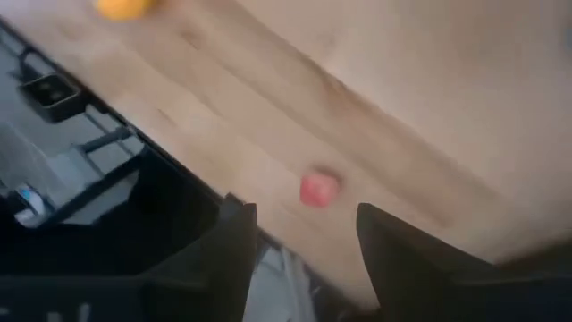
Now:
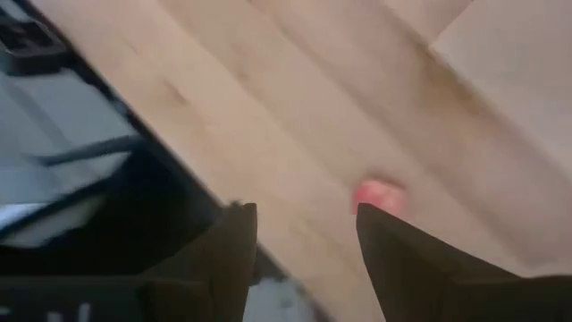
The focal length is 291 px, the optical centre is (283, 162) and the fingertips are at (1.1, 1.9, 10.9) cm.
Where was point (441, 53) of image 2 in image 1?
[333, 74]
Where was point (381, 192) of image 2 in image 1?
[319, 182]
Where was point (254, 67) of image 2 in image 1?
[209, 91]
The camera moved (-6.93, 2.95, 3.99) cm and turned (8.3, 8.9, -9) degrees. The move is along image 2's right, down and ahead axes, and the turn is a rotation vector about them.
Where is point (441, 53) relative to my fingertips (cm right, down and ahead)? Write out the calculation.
In image 1: (333, 74)
Lens distortion: small
With the camera's turn undone = (333, 74) rotated by (-8.3, -8.9, 9) degrees = (296, 124)
Disparity in x = 296 − 441 = -145 px
Pixels from centre = 296 − 283 = 13 px
Depth = (focal length × move right − pixels from centre × move ahead) / disparity = (291 × (-6.93) − 13 × 3.99) / (-145) = (-2016.63 − 51.87) / (-145) = -2068.5 / (-145) = 14.3 cm
Right of the camera = (x − centre x) × depth / focal length = (441 − 283) × 14.3 / 291 = 7.8 cm
Down from the camera = (y − centre y) × depth / focal length = (53 − 162) × 14.3 / 291 = -5.4 cm
From the fingertips = (right, down, depth) − fingertips = (7.8, -5.4, 14.3) − (1.1, 1.9, 10.9) = (6.7, -7.3, 3.4) cm
Between the fingers? no
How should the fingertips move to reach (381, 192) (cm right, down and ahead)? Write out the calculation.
In image 1: (319, 182)
Lens distortion: small
With the camera's turn undone = (319, 182) rotated by (-8.3, -8.9, 9) degrees = (267, 227)
Disparity in x = 267 − 381 = -114 px
Pixels from centre = 267 − 283 = -16 px
Depth = (focal length × move right − pixels from centre × move ahead) / disparity = (291 × (-6.93) − (-16) × 3.99) / (-114) = (-2016.63 − (-63.84)) / (-114) = -1952.79 / (-114) = 17.1 cm
Right of the camera = (x − centre x) × depth / focal length = (381 − 283) × 17.1 / 291 = 5.8 cm
Down from the camera = (y − centre y) × depth / focal length = (192 − 162) × 17.1 / 291 = 1.8 cm
From the fingertips = (right, down, depth) − fingertips = (5.8, 1.8, 17.1) − (1.1, 1.9, 10.9) = (4.7, -0.1, 6.2) cm
Between the fingers? no
